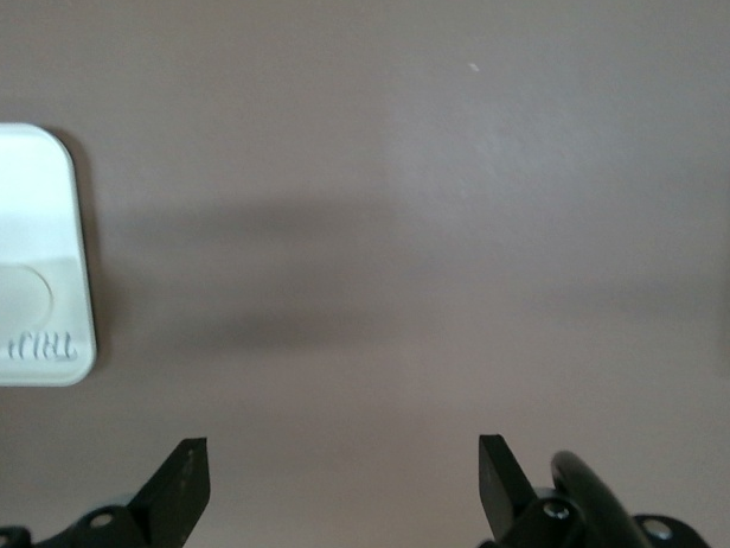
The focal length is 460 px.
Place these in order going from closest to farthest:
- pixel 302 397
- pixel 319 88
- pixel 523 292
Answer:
pixel 319 88, pixel 523 292, pixel 302 397

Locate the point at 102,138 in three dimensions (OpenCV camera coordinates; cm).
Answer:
(-21.6, -11.2, 37.9)

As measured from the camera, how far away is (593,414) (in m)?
0.408

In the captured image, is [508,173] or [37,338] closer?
[508,173]

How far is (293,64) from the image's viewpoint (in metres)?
0.362

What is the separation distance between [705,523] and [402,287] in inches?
14.52

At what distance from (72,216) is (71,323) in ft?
0.311

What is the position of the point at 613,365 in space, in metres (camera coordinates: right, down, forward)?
(0.219, 0.081, 0.398)

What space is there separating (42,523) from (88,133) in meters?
0.379

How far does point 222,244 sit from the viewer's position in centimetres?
39.2

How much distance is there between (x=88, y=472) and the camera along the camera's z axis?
439 mm

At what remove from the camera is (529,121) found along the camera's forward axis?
0.363 m

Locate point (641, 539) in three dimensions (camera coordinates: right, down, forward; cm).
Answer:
(5.6, 5.3, 9.0)

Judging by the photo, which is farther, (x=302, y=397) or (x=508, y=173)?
(x=302, y=397)

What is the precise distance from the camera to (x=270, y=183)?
0.380 metres

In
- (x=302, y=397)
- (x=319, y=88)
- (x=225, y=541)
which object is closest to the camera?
(x=319, y=88)

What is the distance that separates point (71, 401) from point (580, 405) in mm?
466

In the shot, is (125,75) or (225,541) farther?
(225,541)

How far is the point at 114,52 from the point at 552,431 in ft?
1.611

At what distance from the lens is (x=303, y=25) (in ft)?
1.169

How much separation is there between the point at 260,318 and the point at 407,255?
0.456 ft

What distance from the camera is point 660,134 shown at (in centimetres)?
36.0

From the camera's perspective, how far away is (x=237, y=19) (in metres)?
0.357
